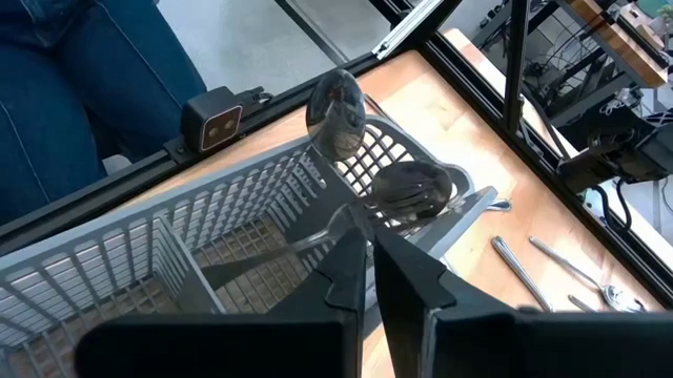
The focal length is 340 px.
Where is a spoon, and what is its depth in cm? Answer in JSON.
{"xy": [337, 116], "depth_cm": 19.6}
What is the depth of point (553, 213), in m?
0.555
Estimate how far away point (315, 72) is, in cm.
174.8
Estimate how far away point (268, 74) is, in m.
1.605
